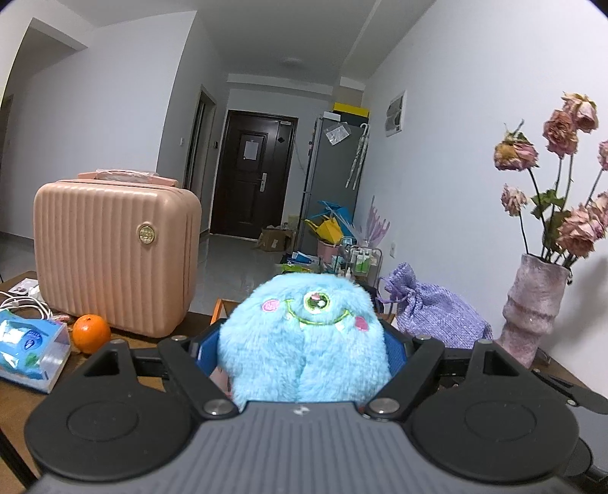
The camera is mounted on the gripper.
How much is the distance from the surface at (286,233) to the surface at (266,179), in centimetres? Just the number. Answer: 107.1
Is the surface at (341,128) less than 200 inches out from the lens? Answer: yep
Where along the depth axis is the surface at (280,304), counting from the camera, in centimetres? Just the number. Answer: 12.7
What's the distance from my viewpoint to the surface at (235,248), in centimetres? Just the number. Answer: 398.6
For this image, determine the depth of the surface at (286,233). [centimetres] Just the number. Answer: 413.1
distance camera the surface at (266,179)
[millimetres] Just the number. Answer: 4528
